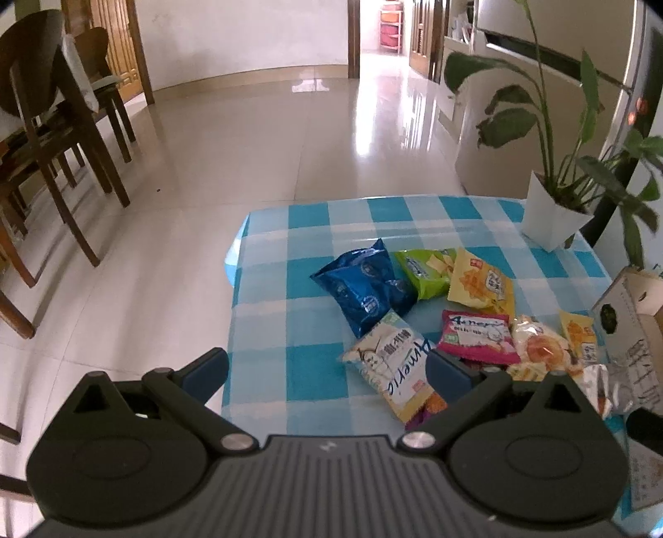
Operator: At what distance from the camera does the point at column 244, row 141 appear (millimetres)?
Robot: 1270
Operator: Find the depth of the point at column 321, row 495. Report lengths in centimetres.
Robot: 4.5
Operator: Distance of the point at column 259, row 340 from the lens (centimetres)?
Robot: 29.7
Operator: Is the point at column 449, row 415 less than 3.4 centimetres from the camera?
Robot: no
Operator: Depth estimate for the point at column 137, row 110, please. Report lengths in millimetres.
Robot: 1992
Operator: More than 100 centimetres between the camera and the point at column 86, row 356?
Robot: no
